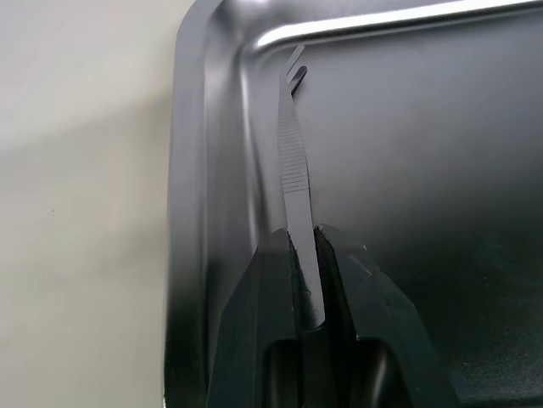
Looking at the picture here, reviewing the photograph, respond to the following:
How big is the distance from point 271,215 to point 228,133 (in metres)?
0.038

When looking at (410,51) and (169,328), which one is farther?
(410,51)

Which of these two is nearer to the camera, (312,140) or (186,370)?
(186,370)

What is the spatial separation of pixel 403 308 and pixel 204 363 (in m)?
0.046

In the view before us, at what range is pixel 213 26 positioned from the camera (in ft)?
0.467

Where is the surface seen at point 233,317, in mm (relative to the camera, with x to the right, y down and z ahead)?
(-7, 21, 63)

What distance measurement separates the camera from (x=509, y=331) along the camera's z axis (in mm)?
90

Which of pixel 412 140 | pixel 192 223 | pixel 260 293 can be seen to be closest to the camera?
pixel 260 293

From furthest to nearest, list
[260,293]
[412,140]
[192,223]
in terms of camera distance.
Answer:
[412,140] > [192,223] > [260,293]

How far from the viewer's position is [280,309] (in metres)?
0.063

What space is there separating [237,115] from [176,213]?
0.055m

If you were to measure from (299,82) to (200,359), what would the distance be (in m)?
0.114

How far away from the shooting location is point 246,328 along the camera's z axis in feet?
0.201

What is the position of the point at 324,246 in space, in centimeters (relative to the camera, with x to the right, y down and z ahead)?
(1.3, 1.0, 8.2)

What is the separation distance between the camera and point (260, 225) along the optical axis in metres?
0.114

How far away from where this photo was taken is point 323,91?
141 millimetres

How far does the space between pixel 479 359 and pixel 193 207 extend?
8.9cm

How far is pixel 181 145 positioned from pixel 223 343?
73mm

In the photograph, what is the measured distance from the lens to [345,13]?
0.518 ft

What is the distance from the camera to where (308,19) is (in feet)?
0.510

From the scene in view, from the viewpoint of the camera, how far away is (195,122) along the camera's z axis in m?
0.117

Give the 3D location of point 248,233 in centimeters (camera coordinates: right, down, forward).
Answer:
(-0.8, 1.0, 11.2)

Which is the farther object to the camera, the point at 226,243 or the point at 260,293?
the point at 226,243
